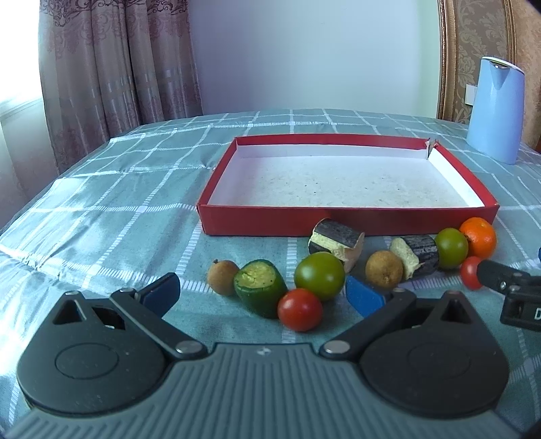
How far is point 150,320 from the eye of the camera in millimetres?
72

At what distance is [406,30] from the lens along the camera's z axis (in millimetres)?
750

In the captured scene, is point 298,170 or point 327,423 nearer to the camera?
point 327,423

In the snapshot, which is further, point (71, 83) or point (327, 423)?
point (71, 83)

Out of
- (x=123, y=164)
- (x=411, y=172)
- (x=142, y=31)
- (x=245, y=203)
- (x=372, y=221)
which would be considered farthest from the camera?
(x=142, y=31)

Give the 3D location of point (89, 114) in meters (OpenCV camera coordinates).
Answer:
(-0.659, -0.377, 0.732)

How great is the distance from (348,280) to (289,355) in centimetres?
8.2

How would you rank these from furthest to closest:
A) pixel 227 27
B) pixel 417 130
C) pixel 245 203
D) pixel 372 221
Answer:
pixel 227 27 > pixel 417 130 > pixel 245 203 > pixel 372 221

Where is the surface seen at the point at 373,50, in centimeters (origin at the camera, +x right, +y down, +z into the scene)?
(49.1, -72.9, 87.1)

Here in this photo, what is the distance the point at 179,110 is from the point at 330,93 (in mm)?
781

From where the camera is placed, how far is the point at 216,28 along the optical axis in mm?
1026

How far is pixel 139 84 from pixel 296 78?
2.365ft

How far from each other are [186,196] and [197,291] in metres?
0.148

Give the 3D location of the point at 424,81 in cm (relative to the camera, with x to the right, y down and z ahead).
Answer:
(72.3, -59.7, 84.9)

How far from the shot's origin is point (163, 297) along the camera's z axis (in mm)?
114

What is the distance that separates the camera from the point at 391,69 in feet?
2.926

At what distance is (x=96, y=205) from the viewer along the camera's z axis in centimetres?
30.1

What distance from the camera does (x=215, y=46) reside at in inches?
42.97

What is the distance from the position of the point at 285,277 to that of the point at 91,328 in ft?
0.487

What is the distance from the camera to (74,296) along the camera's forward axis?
75mm

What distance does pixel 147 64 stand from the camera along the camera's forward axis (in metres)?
0.860

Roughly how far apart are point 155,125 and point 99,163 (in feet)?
0.898

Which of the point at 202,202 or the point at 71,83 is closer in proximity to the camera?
the point at 202,202
